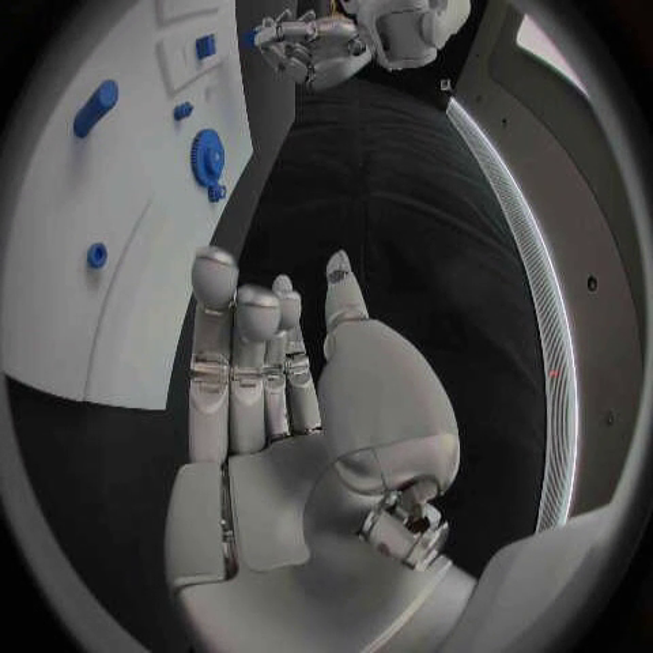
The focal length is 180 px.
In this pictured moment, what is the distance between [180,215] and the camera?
0.519 ft

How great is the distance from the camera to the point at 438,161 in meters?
1.112

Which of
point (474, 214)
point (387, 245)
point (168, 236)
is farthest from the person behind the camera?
point (474, 214)

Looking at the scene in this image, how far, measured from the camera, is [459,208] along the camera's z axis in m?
0.953

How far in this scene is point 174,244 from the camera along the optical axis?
0.160 meters

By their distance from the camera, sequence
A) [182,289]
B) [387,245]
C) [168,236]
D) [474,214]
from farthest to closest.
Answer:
[474,214] → [387,245] → [182,289] → [168,236]

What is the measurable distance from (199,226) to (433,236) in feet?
3.352

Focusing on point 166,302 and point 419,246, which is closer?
point 166,302

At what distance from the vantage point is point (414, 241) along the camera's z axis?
795 mm

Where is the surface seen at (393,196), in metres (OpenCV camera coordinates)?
(0.399, -0.568, 0.879)

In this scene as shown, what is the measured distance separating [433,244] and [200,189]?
0.981m

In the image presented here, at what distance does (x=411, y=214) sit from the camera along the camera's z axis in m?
0.856

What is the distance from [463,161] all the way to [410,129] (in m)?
0.613

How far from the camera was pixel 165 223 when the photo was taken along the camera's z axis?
138mm

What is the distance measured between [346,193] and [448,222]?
63.9 centimetres

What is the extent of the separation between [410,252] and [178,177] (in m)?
0.857

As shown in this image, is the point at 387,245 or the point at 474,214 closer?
the point at 387,245

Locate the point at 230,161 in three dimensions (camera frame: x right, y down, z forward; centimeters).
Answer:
(-15.1, -21.7, 23.6)

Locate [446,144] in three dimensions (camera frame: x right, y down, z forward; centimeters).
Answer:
(128.2, -147.6, 127.4)

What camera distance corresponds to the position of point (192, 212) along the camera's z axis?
0.178 m

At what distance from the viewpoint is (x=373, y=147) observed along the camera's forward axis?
3.346 ft

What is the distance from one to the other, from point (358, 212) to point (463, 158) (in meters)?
1.648

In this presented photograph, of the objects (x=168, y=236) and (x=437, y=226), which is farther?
(x=437, y=226)
